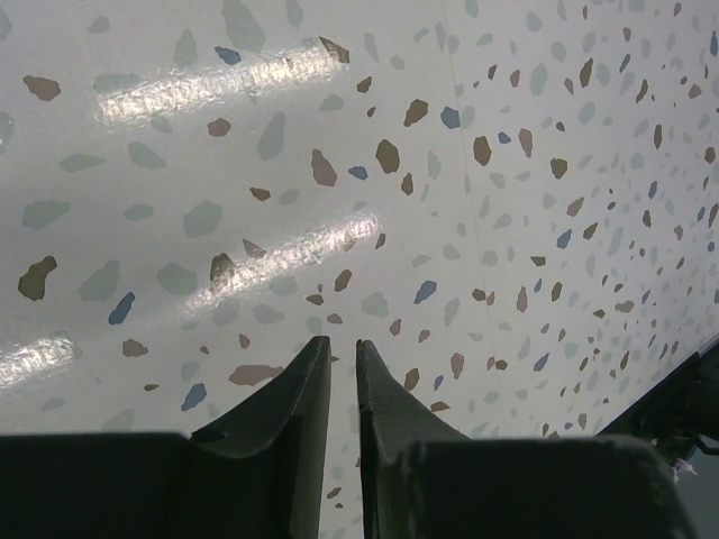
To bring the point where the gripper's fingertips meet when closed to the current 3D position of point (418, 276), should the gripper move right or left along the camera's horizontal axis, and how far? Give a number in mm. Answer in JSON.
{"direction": "right", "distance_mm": 41}

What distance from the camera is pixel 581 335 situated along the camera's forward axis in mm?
381

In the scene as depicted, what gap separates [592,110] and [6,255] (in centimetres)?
36.4

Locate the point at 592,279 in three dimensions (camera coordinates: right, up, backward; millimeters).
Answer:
(192, -5, -370)

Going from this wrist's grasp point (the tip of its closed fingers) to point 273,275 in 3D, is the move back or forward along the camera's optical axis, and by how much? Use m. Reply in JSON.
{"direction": "forward", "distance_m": 0.080}

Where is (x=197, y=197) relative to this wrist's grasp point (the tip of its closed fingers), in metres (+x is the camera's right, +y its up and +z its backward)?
(-0.070, 0.059, -0.053)

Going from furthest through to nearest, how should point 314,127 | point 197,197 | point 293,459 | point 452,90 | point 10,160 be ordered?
1. point 452,90
2. point 314,127
3. point 197,197
4. point 10,160
5. point 293,459

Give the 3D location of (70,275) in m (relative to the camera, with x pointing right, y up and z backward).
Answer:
(-0.125, -0.001, -0.183)

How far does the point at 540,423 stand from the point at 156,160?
35.8 centimetres

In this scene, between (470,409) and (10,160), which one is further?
(470,409)

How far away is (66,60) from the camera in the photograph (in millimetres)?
167

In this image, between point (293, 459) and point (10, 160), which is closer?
point (293, 459)

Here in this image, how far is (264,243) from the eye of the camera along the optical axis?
22.2 centimetres

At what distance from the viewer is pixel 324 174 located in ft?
0.753

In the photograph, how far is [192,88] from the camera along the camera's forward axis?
7.49 inches

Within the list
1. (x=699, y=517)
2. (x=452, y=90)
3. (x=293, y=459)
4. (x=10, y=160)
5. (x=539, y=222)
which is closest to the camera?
(x=293, y=459)

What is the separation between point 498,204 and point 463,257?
0.044 meters

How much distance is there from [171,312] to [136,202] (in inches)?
2.09

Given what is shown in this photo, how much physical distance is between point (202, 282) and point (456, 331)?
0.173 m

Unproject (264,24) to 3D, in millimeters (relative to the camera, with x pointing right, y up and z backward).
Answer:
(-47, 114, -199)

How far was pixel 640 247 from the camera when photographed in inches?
15.65

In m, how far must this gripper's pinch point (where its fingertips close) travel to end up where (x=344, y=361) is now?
0.118

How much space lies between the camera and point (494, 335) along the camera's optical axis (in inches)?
12.73

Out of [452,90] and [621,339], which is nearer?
[452,90]

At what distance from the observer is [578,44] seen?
30.1 centimetres

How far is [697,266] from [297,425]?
52.8cm

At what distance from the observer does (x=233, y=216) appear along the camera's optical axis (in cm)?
21.1
